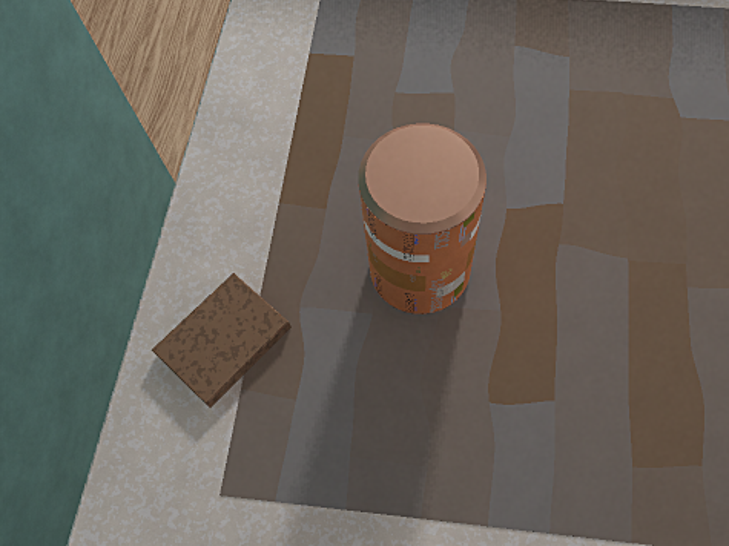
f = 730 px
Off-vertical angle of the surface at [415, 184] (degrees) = 90
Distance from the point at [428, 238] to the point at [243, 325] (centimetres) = 15.3
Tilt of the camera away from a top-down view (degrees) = 24
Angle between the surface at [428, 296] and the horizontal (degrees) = 90
